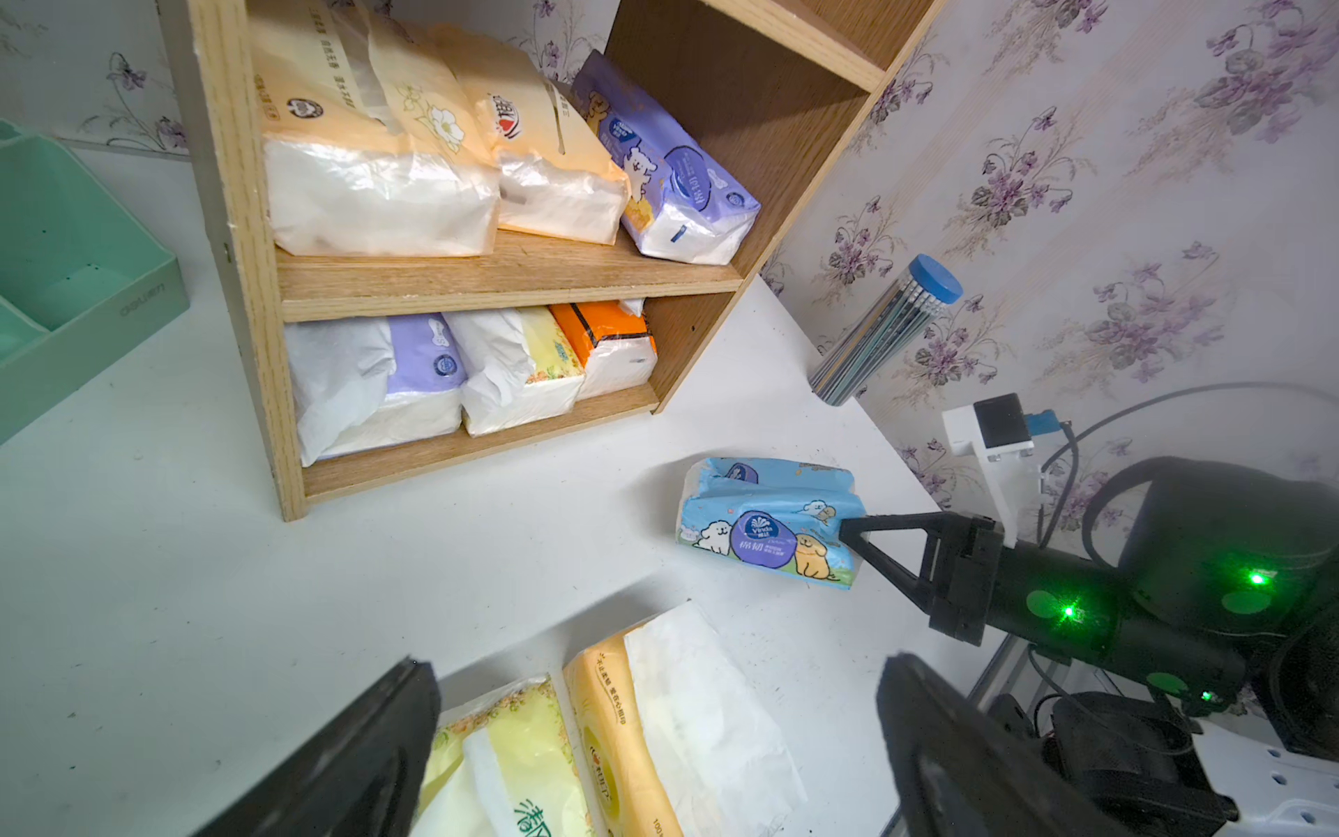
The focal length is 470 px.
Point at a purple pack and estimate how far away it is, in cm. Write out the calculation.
Pixel: (690, 213)
Edge pixels: (574, 103), (731, 257)
Apparent size = √((731 − 574)² + (257 − 103)²) = 220 px
Actual size ≈ 15.6 cm
Distance from the camera = focal length × actual size ÷ apparent size = 470 × 15.6 ÷ 220 = 33.3 cm
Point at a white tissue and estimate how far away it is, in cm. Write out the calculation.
Pixel: (722, 762)
Edge pixels: (650, 753), (761, 704)
Apparent size = √((761 − 650)² + (753 − 704)²) = 121 px
Actual size ≈ 7.5 cm
Distance from the camera = focal length × actual size ÷ apparent size = 470 × 7.5 ÷ 121 = 29.1 cm
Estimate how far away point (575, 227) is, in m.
0.29
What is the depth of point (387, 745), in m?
0.08
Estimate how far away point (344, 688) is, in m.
0.26
